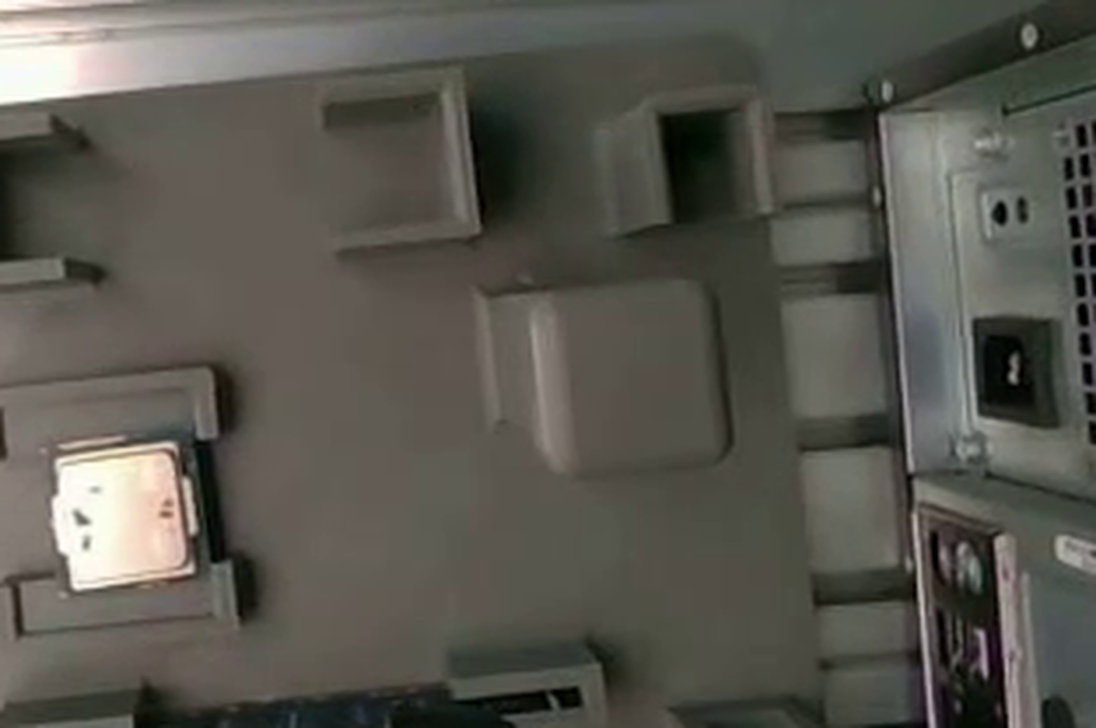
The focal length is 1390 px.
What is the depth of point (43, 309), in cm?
34.8
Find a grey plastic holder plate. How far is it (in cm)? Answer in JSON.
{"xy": [484, 425], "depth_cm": 34.9}
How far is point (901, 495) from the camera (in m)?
0.356
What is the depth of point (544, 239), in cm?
35.1
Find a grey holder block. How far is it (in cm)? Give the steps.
Location: (688, 152)
Edge pixels: (604, 168), (768, 150)
Apparent span = sqrt((768 - 604)^2 + (168 - 150)^2) = 165 px
True span: about 4.1 cm
Distance from the camera = focal length * true span / apparent span = 1390 * 4.1 / 165 = 34.5 cm
